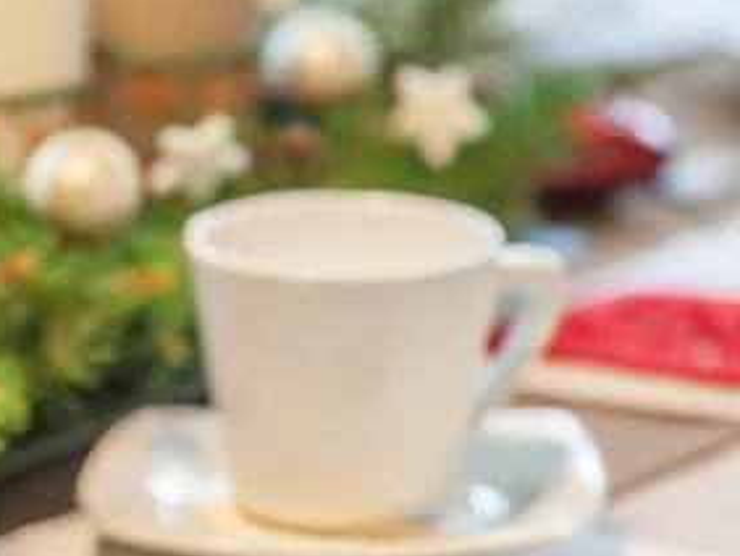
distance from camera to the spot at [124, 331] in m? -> Maybe 1.36 m.
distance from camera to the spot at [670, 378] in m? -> Maybe 1.44 m.
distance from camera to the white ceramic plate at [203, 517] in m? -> Maybe 1.27 m.
